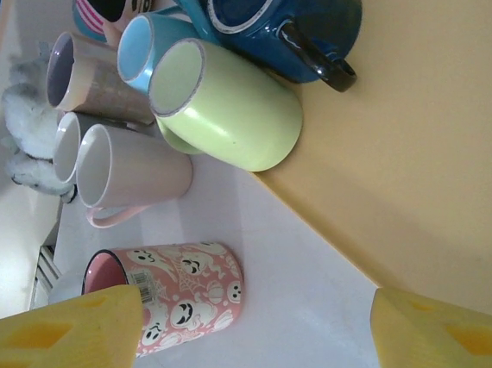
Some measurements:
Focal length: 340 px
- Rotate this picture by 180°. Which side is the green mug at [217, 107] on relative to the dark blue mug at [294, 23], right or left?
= right
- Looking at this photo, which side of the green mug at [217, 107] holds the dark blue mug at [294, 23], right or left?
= right
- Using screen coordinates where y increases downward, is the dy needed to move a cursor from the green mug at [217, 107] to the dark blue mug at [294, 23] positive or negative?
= negative
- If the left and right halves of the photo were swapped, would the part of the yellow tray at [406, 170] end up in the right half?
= no
